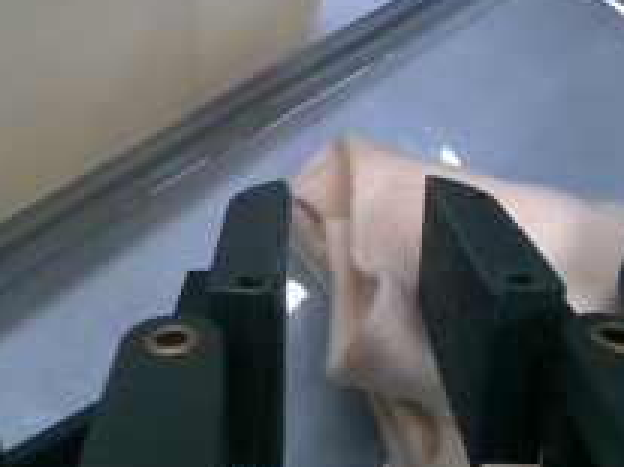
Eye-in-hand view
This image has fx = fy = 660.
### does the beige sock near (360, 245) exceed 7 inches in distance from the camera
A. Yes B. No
B

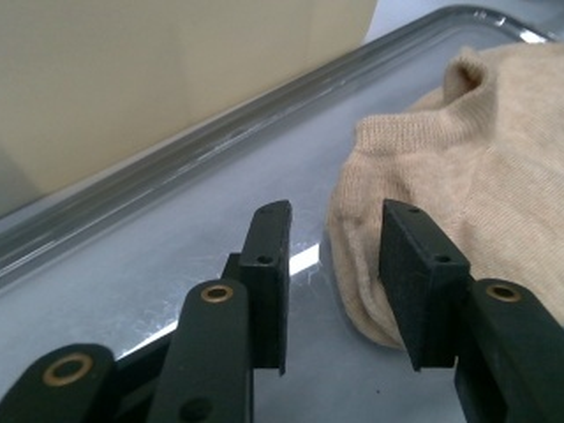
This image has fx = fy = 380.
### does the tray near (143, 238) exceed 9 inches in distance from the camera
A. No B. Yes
A

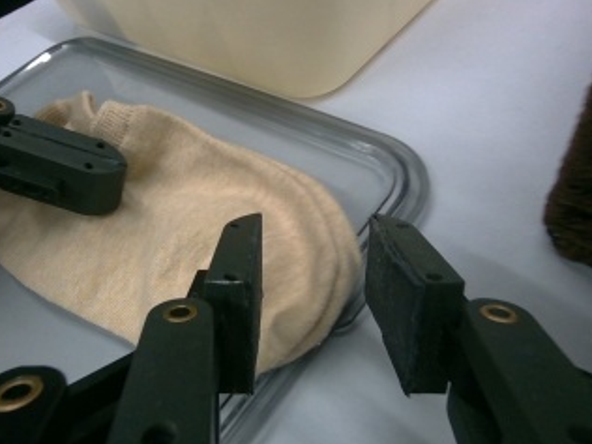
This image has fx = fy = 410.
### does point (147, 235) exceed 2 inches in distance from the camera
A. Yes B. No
A

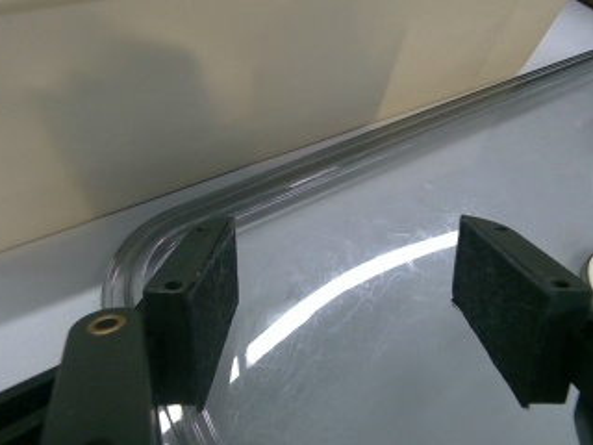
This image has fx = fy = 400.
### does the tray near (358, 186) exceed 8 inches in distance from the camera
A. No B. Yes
A

